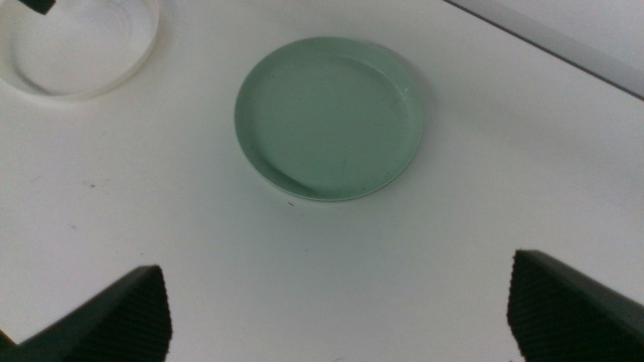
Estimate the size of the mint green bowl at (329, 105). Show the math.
Real span ≈ 18.8 cm
Opposite edges: (235, 119), (423, 119)
Span in the image = 423 - 235 = 188 px
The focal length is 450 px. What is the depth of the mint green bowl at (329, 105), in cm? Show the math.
Distance = focal length × real span / span in the image = 450 × 18.8 / 188 = 45.0 cm
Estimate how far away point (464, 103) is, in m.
0.474
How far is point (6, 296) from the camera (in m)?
0.406
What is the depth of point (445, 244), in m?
0.423
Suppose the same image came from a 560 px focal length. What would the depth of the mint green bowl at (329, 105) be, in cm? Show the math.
Distance = focal length × real span / span in the image = 560 × 18.8 / 188 = 56.0 cm
